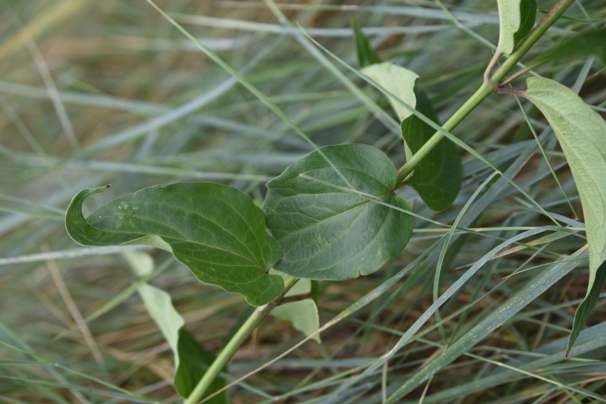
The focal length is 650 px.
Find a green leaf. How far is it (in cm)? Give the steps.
Location: (189, 233)
Endpoints: (72, 200), (278, 256)
Span in the image = sqrt((278 - 72)**2 + (256 - 200)**2) = 213 px
Real span ~ 8.0 cm
Distance = focal length * real span / span in the image = 650 * 8.0 / 213 = 24.4 cm
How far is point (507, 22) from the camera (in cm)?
22.1
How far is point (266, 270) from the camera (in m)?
0.255
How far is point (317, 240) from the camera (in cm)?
24.9
